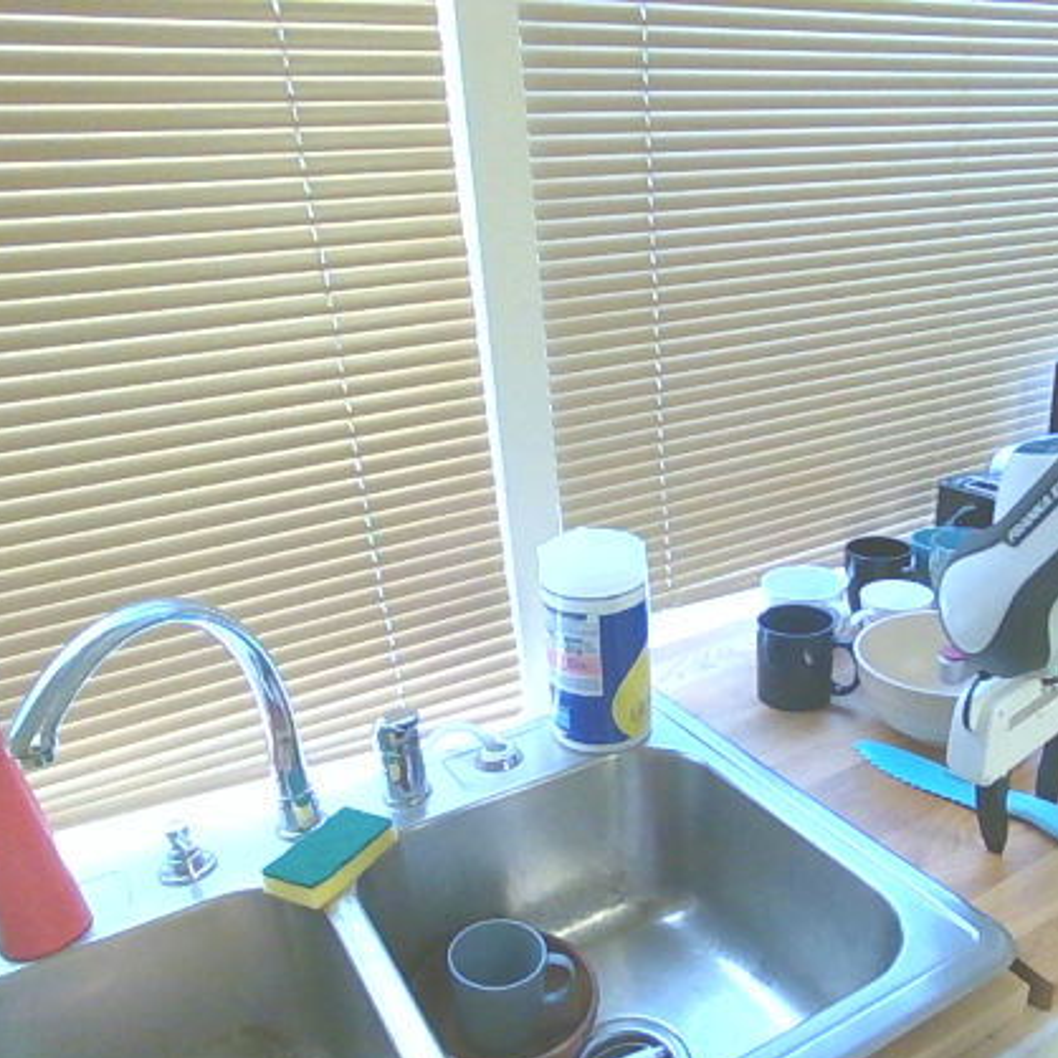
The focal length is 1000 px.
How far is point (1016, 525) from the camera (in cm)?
61.0
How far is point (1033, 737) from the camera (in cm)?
80.8
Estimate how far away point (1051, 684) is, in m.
0.79
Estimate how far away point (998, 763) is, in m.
0.78
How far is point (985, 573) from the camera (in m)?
0.64
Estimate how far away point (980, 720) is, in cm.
75.7
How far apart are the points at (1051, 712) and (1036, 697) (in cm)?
3.1
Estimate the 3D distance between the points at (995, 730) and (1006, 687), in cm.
3.4
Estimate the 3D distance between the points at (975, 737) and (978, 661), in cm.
12.4
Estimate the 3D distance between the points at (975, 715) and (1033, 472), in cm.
18.6
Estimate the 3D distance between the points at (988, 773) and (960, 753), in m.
0.03
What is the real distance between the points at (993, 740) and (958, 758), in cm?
3.1
